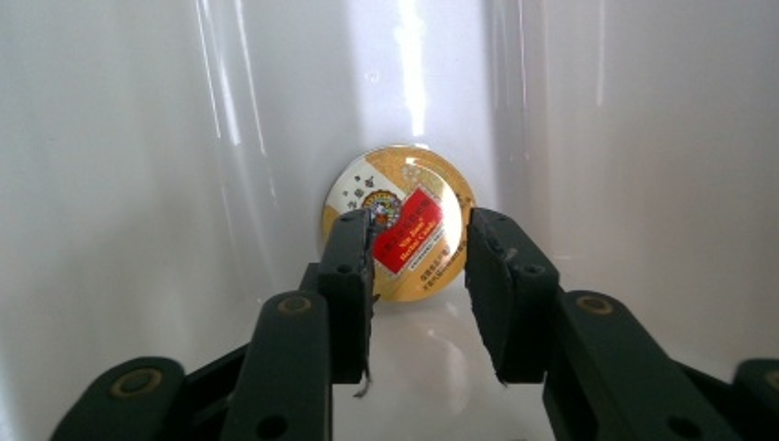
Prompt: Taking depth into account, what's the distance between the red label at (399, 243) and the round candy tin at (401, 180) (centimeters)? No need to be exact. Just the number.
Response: 3

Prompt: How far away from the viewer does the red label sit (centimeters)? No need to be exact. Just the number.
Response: 17

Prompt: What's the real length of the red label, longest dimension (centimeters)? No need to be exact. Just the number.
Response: 3

